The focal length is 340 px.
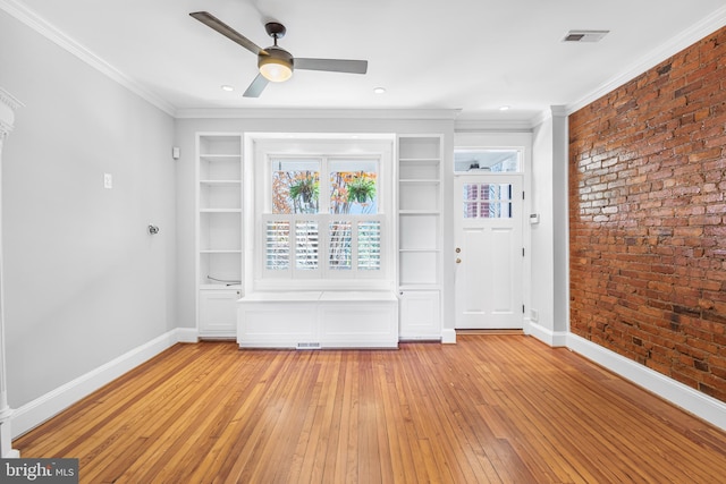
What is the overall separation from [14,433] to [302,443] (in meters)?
1.75

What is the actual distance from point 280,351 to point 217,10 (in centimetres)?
305

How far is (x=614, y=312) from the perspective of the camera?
311 centimetres

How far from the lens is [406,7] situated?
2.13m

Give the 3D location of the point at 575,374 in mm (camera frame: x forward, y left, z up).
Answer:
(3057, -1913, -1194)

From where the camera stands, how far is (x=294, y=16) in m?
2.20

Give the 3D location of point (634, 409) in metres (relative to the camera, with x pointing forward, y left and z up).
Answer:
(2.43, -1.94, -1.20)

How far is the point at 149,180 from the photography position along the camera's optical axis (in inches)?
136

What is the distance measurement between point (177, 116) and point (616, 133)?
451 centimetres

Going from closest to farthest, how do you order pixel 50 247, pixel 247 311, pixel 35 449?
pixel 35 449
pixel 50 247
pixel 247 311

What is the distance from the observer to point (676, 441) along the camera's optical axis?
205 centimetres

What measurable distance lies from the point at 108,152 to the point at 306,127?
1912mm

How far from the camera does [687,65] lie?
95.2 inches

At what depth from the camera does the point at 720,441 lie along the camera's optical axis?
2.05m

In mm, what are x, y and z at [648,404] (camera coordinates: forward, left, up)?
(2514, -2110, -1200)

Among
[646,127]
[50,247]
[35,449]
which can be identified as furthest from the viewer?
[646,127]

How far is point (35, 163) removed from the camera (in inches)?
87.4

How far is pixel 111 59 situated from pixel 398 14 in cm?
234

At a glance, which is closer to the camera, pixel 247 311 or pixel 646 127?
pixel 646 127

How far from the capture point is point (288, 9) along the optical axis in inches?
84.4

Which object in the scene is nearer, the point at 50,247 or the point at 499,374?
the point at 50,247

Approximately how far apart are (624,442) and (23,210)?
3.97 meters
